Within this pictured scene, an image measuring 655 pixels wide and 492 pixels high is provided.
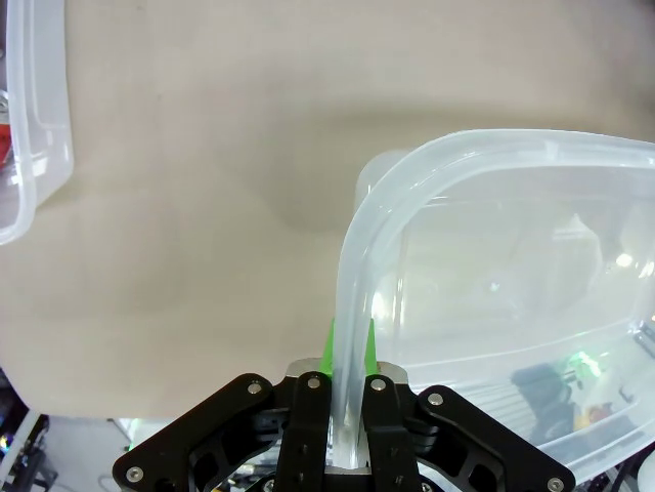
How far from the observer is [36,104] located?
23.6 centimetres

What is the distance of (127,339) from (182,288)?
9.4 centimetres

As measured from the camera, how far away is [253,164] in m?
0.28

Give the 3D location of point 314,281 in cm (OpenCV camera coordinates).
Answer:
(-1.1, 2.7, 33.0)

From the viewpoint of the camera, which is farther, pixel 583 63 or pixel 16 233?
pixel 583 63

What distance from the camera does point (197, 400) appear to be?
37.4 centimetres

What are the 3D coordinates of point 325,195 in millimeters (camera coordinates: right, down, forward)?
(-1, -46, 301)

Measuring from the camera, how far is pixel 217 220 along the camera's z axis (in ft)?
0.98

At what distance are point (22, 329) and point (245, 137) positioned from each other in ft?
1.13

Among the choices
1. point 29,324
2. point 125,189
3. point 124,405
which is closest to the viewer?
point 125,189

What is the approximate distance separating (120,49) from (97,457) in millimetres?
1851

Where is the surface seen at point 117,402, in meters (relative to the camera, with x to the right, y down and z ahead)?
(-0.251, 0.180, 0.368)

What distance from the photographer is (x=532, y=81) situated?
275mm

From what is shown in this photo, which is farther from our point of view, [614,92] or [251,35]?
[614,92]

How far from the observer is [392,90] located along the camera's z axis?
0.891 ft

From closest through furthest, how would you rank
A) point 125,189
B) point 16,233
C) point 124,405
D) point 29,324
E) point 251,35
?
1. point 16,233
2. point 251,35
3. point 125,189
4. point 29,324
5. point 124,405

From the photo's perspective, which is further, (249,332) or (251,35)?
(249,332)

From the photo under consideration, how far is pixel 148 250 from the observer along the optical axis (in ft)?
0.99

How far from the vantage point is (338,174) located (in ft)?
0.97

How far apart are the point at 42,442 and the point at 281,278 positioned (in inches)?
77.01

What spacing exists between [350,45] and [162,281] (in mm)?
257

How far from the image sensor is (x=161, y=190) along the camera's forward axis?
284mm

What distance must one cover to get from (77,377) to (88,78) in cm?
32.8
